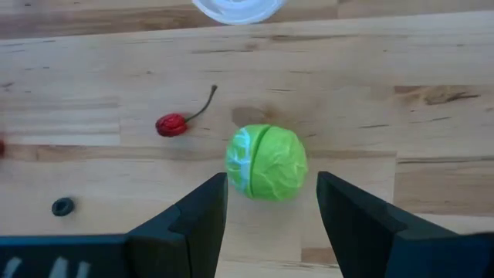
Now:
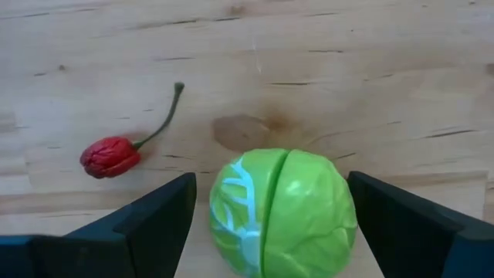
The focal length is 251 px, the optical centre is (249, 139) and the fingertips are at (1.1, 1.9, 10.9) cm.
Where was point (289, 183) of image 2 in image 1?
[267, 139]
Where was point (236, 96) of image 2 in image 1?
[247, 95]
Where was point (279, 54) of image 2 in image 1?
[273, 72]
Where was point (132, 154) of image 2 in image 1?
[184, 123]
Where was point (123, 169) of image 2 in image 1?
[179, 131]
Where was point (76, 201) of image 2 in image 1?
[146, 152]
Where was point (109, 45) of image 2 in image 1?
[177, 61]
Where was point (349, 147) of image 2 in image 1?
[313, 130]
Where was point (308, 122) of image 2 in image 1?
[289, 113]
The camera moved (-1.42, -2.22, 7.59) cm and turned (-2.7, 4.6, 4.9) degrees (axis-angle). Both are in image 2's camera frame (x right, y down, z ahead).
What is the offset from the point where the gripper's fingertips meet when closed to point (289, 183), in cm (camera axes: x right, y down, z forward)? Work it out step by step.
Match in image 1: (267, 139)
Lens distortion: small
Corrected for the turn = (267, 139) rotated by (2.7, -4.6, -4.9) degrees = (246, 127)
Parallax in y = 127 - 183 = -56 px
Pixels from centre = 127 - 139 = -12 px
Depth = (focal length × move down - pixels from centre × move ahead) / parallax = (251 × (-2.22) - (-12) × 7.59) / (-56) = (-557.22 - (-91.08)) / (-56) = -466.14 / (-56) = 8.3 cm
Right of the camera = (x - centre x) × depth / focal length = (289 - 249) × 8.3 / 251 = 1.3 cm
Down from the camera = (y - centre y) × depth / focal length = (183 - 139) × 8.3 / 251 = 1.5 cm
Offset = (right, down, depth) - fingertips = (1.3, 1.5, 8.3) - (1.1, 1.9, 10.9) = (0.2, -0.4, -2.6) cm
Would closing now pinch that exact spot? maybe
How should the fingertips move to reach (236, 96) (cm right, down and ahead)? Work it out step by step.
Match in image 1: (247, 95)
Lens distortion: small
Corrected for the turn = (247, 95) rotated by (2.7, -4.6, -4.9) degrees = (222, 84)
Parallax in x = 222 - 236 = -14 px
Pixels from centre = 222 - 249 = -27 px
Depth = (focal length × move right - pixels from centre × move ahead) / parallax = (251 × (-1.42) - (-27) × 7.59) / (-14) = (-356.42 - (-204.93)) / (-14) = -151.49 / (-14) = 10.8 cm
Right of the camera = (x - centre x) × depth / focal length = (236 - 249) × 10.8 / 251 = -0.6 cm
Down from the camera = (y - centre y) × depth / focal length = (96 - 139) × 10.8 / 251 = -1.9 cm
Offset = (right, down, depth) - fingertips = (-0.6, -1.9, 10.8) - (1.1, 1.9, 10.9) = (-1.7, -3.8, -0.1) cm
Would closing now pinch that exact spot? no
